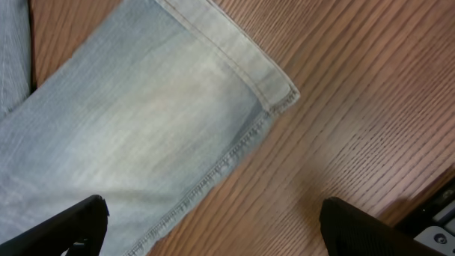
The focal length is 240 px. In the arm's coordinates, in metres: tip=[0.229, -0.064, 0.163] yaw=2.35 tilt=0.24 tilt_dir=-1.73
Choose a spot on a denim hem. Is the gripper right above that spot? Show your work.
Denim hem: at (254, 135)
Going straight down, the gripper lands at: (237, 116)
Gap right in the image: about 0.019 m
Gap up in the image: about -0.020 m
Image right, in the arm's axes = (cos(yaw), sin(yaw)) = (cos(2.35), sin(2.35)) = (-0.703, 0.711)
Image up, in the arm's axes = (-sin(yaw), cos(yaw)) = (-0.711, -0.703)
Move = gap right * image right + gap up * image up = 0.019 * (-0.703, 0.711) + (-0.020) * (-0.711, -0.703) = (0.001, 0.028) m
Target = tip + move = (0.229, -0.064) + (0.001, 0.028) = (0.230, -0.036) m
Length of the move = sqrt(0.001^2 + 0.028^2) = 0.028 m
Lined up (within 0.02 m)? 0.028 >= 0.02, so no
